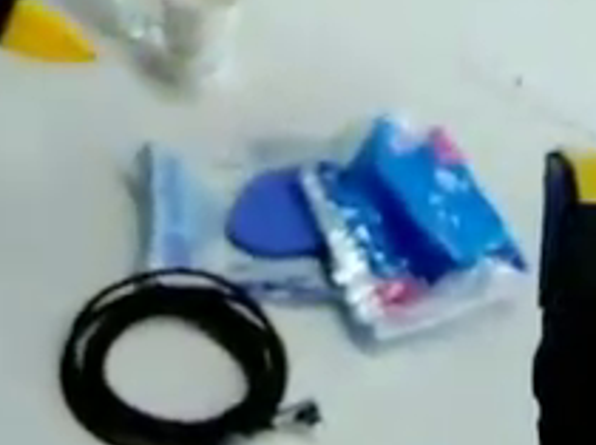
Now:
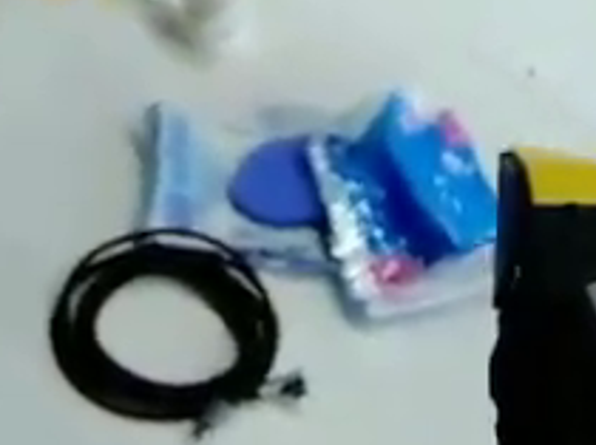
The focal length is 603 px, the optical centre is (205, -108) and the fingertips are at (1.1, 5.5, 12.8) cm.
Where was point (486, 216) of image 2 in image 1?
[492, 228]
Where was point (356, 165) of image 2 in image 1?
[350, 191]
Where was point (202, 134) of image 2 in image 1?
[195, 172]
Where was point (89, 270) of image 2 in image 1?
[93, 315]
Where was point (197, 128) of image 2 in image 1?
[189, 167]
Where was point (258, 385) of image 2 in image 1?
[271, 415]
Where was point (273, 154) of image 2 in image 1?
[267, 186]
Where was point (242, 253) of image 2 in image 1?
[243, 287]
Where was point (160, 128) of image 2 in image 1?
[152, 170]
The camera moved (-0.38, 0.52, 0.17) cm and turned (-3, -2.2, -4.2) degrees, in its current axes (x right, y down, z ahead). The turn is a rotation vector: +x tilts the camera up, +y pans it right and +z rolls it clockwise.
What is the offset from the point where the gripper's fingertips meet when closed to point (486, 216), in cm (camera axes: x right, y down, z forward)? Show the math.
In image 1: (492, 228)
Lens distortion: too large to triangulate
Depth ≈ 28.1 cm
Right of the camera ≈ 16.1 cm
Down from the camera ≈ 18.6 cm
Offset = (right, down, depth) - fingertips = (16.1, 18.6, 28.1) - (1.1, 5.5, 12.8) = (15.0, 13.1, 15.3) cm
If I closed now, would that point be between the fingertips? no
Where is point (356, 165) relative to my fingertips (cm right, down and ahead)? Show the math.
In image 1: (350, 191)
Lens distortion: too large to triangulate
Depth ≈ 33.6 cm
Right of the camera ≈ 9.3 cm
Down from the camera ≈ 16.9 cm
Offset = (right, down, depth) - fingertips = (9.3, 16.9, 33.6) - (1.1, 5.5, 12.8) = (8.2, 11.4, 20.8) cm
If I closed now, would that point be between the fingertips? no
